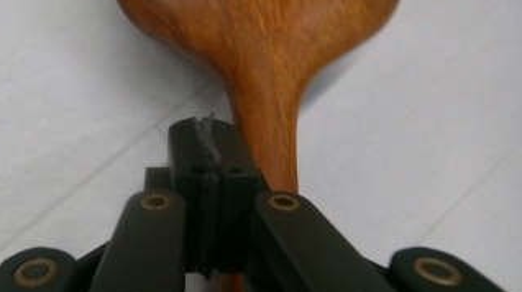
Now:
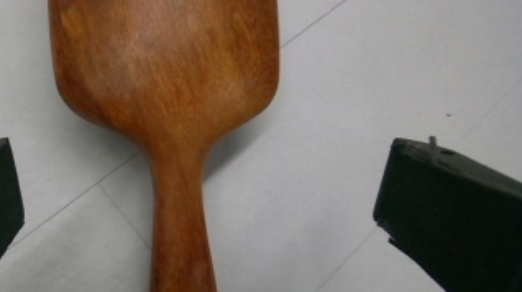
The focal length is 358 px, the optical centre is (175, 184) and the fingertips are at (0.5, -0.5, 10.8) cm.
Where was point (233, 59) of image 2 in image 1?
out of view
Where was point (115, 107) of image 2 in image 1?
[197, 19]
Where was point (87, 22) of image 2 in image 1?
out of view
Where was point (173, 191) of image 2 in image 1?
[265, 136]
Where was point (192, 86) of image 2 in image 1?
out of view
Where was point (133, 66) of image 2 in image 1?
out of view
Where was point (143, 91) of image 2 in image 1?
out of view
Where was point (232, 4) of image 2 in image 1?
out of view
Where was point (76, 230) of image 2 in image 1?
[129, 182]
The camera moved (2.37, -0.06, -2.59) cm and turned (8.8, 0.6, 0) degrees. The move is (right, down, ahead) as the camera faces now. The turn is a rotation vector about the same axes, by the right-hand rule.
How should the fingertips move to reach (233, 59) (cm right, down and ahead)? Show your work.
Match in image 1: out of view, so can't triangulate
Depth ≈ 12.1 cm
Right of the camera = (x - centre x) * depth / focal length = (233 - 175) * 12.1 / 358 = 2.0 cm
Down from the camera = (y - centre y) * depth / focal length = (59 - 184) * 12.1 / 358 = -4.2 cm
Offset = (right, down, depth) - fingertips = (2.0, -4.2, 12.1) - (0.5, -0.5, 10.8) = (1.5, -3.7, 1.3) cm
Is that point where the fingertips would close? no
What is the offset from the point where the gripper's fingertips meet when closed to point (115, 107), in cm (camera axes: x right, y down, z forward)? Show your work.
Match in image 1: (197, 19)
Lens distortion: small
Corrected for the turn = (197, 19) rotated by (-8.8, -0.6, 0) degrees = (192, 82)
Disparity in x = 192 - 115 = 77 px
Pixels from centre = 192 - 175 = 17 px
Depth = (focal length * move right - pixels from centre * move ahead) / disparity = (358 * 2.37 - 17 * (-2.59)) / 77 = (848.46 - (-44.03)) / 77 = 892.49 / 77 = 11.6 cm
Right of the camera = (x - centre x) * depth / focal length = (115 - 175) * 11.6 / 358 = -1.9 cm
Down from the camera = (y - centre y) * depth / focal length = (107 - 184) * 11.6 / 358 = -2.5 cm
Offset = (right, down, depth) - fingertips = (-1.9, -2.5, 11.6) - (0.5, -0.5, 10.8) = (-2.4, -2.0, 0.8) cm
Is that point where the fingertips would close? maybe
